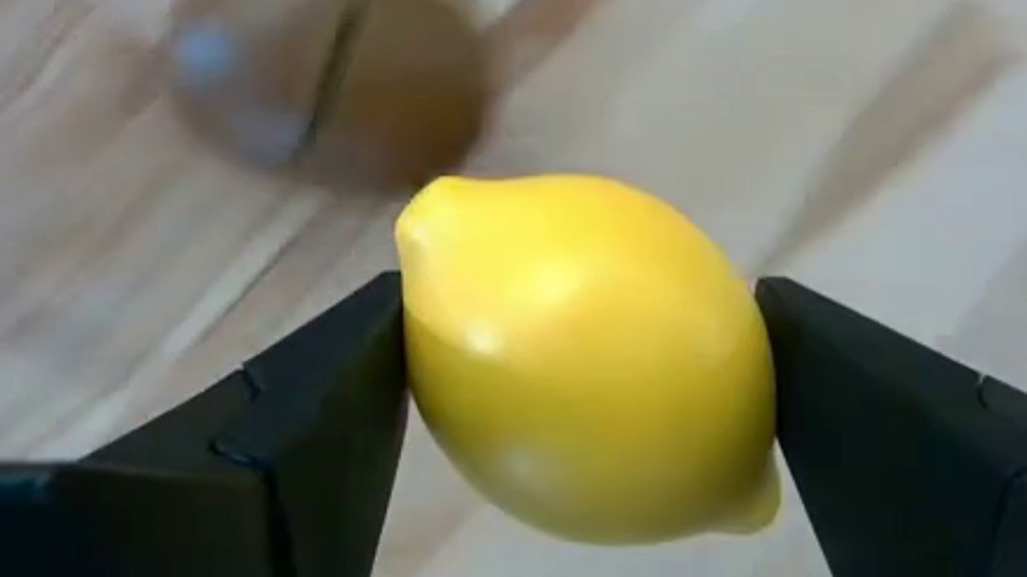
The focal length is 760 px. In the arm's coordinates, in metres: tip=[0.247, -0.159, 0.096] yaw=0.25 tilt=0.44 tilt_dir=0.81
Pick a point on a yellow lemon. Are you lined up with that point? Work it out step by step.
Yellow lemon: pixel (589, 350)
Where the gripper would land: (579, 316)
Gap right in the image ≈ -0.011 m
Gap up in the image ≈ 0.005 m (as if seen from straight overhead; perspective puts the point's pixel below the landing spot)
Image right, in the arm's axes = (cos(yaw), sin(yaw)) = (cos(0.25), sin(0.25)) = (0.969, 0.247)
Image up, in the arm's axes = (-sin(yaw), cos(yaw)) = (-0.247, 0.969)
Move = gap right × image right + gap up × image up = -0.011 × (0.969, 0.247) + 0.005 × (-0.247, 0.969) = (-0.012, 0.002) m
Target = tip + move = (0.247, -0.159) + (-0.012, 0.002) = (0.235, -0.157) m
Distance to move = √((-0.012)² + 0.002²) = 0.012 m
Lined up (within 0.02 m)? 0.012 < 0.02, so yes
